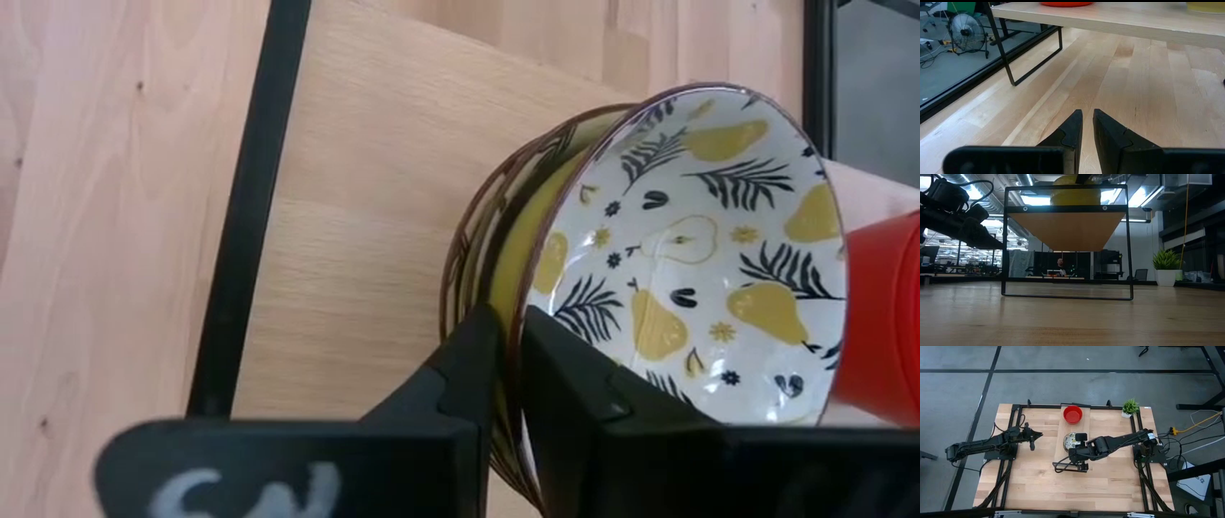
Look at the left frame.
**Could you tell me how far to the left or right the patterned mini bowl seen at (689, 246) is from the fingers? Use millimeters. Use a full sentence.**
Seen from the wrist camera, the patterned mini bowl seen at (689, 246) is offset from the fingertips by 63 millimeters right.

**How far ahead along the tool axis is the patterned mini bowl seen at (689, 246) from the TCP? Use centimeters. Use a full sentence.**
Looking down the gripper's axis, the fingertips are behind the patterned mini bowl seen at (689, 246) by 4.6 centimeters.

